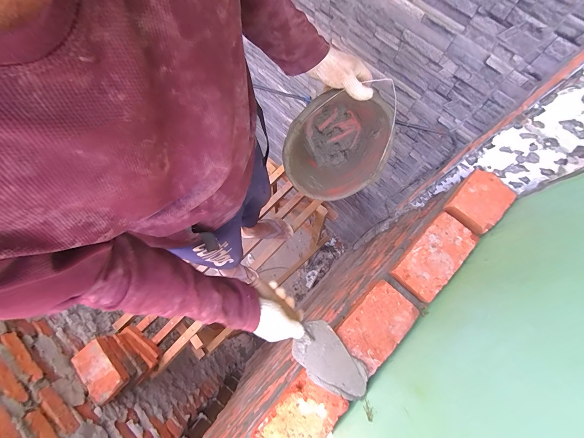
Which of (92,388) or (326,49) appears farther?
(92,388)

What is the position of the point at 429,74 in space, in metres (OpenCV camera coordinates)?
(0.347, -0.365, 0.680)

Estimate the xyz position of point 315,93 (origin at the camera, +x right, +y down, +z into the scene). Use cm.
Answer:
(9.5, -51.2, 109.9)

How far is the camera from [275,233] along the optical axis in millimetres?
1268

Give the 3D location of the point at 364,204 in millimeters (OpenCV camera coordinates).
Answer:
(422, -85, 1558)

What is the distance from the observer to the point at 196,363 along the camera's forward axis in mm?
1652

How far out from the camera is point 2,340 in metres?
0.85

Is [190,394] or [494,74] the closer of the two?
[494,74]

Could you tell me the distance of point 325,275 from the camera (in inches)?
94.02

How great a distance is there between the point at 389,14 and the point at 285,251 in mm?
2051

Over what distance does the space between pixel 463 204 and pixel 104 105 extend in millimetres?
696

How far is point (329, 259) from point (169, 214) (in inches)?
85.92

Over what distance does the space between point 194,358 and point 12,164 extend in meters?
1.81

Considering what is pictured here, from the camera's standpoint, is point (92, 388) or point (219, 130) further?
point (92, 388)

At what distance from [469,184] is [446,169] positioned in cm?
17.2

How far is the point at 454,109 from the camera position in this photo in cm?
70.2

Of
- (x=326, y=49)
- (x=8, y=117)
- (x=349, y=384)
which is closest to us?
(x=8, y=117)

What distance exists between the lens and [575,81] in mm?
414

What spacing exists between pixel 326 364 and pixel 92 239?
0.47m

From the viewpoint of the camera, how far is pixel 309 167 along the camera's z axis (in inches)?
28.35

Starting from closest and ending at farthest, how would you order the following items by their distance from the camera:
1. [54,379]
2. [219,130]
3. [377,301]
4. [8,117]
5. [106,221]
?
1. [8,117]
2. [106,221]
3. [219,130]
4. [377,301]
5. [54,379]

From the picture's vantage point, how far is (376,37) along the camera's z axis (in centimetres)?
71.3

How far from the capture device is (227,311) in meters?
0.42
